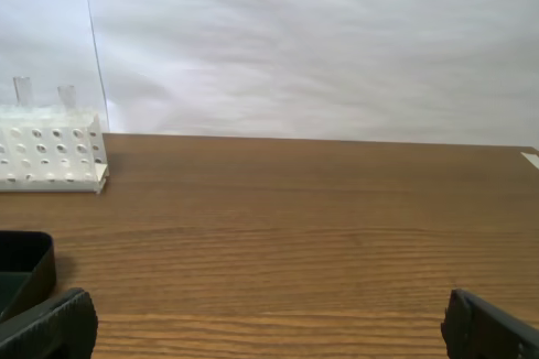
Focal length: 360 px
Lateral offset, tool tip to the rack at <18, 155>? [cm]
left 31.1 cm
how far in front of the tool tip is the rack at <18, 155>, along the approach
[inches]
11.3 in
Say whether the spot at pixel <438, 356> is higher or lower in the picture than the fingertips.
lower
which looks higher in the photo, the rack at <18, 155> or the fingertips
the rack at <18, 155>
